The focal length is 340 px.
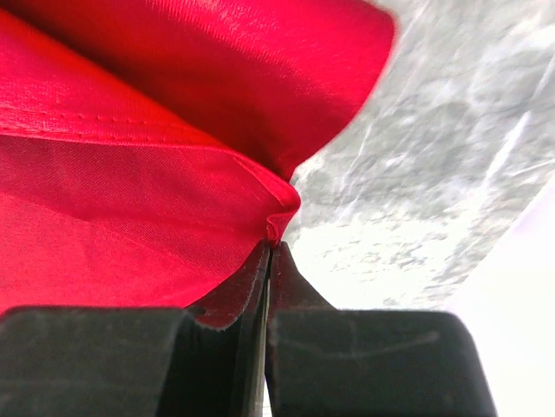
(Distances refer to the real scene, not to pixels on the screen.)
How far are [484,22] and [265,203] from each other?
0.334 feet

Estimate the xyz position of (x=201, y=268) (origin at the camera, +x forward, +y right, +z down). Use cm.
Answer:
(17.4, -4.2, 3.1)

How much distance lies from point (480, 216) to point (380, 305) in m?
0.086

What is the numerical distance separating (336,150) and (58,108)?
9.7 centimetres

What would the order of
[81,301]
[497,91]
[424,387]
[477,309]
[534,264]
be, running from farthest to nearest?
[477,309]
[534,264]
[81,301]
[497,91]
[424,387]

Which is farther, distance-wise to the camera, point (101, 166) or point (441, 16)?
point (101, 166)

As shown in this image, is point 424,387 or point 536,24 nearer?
point 424,387

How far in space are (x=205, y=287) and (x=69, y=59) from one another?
12.0 cm

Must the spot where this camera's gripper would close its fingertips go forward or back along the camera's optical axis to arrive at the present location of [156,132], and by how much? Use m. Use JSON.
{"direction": "back", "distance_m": 0.030}

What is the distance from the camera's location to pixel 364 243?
176mm

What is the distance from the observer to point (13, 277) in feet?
0.529

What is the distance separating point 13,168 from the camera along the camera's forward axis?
0.410ft

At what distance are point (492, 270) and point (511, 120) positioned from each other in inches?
4.68

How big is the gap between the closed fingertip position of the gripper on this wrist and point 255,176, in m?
0.033

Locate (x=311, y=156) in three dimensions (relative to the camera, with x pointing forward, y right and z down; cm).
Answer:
(13.4, 1.1, -2.0)

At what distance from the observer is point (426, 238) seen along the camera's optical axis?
18.2cm

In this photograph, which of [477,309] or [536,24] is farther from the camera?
[477,309]

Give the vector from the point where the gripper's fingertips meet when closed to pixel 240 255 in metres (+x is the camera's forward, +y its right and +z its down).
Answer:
(0.020, -0.016, 0.006)

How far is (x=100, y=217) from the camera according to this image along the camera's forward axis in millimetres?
149

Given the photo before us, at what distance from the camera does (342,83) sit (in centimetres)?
11.6

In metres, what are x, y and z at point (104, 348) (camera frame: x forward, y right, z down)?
(0.032, -0.017, 0.013)

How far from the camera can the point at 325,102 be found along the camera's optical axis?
0.121 m

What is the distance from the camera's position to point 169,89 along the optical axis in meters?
0.118

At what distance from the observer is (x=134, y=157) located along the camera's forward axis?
0.130m

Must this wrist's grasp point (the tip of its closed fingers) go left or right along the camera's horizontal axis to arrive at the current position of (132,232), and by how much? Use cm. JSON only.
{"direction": "left", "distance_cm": 6.5}

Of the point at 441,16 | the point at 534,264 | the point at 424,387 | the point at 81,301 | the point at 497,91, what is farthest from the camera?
the point at 534,264
